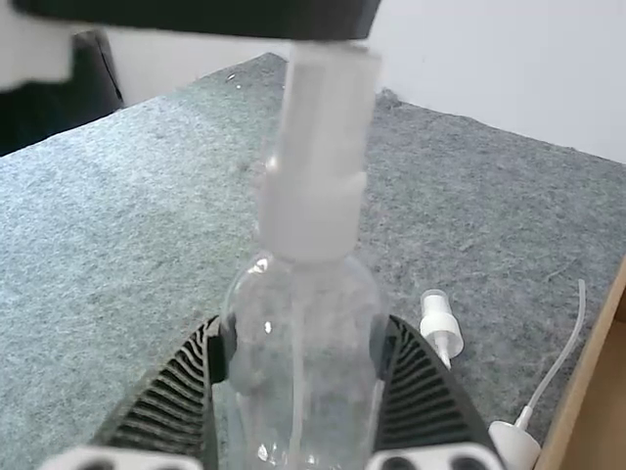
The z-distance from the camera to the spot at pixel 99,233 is 16.4 inches.
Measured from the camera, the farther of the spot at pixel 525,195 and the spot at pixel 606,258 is the spot at pixel 525,195.
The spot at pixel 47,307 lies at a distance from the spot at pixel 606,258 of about 17.3 inches.
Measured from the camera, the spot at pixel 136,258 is 15.0 inches away.
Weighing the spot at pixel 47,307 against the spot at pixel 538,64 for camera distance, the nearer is the spot at pixel 47,307.
